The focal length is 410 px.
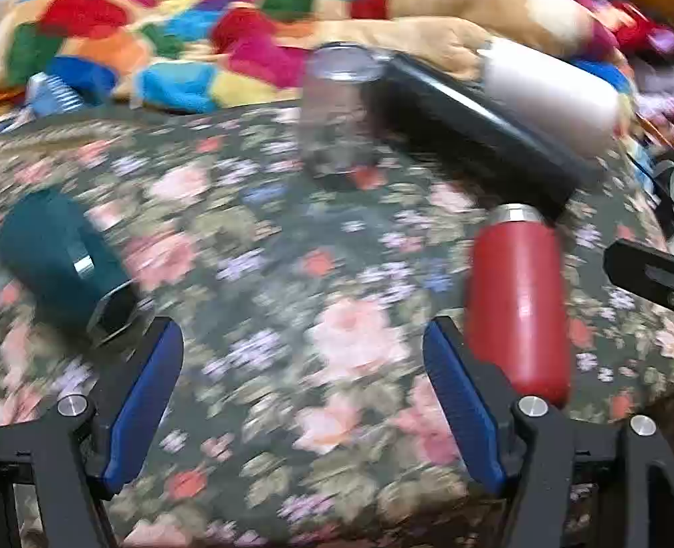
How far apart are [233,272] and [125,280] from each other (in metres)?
0.07

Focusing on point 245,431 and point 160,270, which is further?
point 160,270

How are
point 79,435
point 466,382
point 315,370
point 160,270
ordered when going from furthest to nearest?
point 160,270
point 315,370
point 466,382
point 79,435

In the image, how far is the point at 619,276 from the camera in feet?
0.43

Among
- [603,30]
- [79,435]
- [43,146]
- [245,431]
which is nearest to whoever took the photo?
[79,435]

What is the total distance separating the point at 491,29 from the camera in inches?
23.78

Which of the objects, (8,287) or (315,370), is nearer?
(315,370)

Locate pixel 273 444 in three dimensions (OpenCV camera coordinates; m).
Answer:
(-0.033, 0.094, 0.210)

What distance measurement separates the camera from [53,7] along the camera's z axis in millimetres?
476

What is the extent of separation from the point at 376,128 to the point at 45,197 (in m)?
0.27

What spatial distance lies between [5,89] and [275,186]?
0.65m

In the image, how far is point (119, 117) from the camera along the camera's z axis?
1.488ft

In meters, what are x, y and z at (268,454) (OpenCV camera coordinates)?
(-0.035, 0.099, 0.207)

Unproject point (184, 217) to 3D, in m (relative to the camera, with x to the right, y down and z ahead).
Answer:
(-0.112, -0.040, 0.285)

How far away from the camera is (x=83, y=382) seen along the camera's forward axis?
0.702 ft

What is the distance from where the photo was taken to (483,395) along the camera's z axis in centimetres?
8.6

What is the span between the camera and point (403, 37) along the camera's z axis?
60.6cm

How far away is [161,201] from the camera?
0.29m

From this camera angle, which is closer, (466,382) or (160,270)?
(466,382)

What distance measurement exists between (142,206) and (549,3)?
2.508ft

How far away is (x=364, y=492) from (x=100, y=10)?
0.77m

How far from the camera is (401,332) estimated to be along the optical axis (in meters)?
0.25

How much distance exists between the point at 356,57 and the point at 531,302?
20.2 centimetres
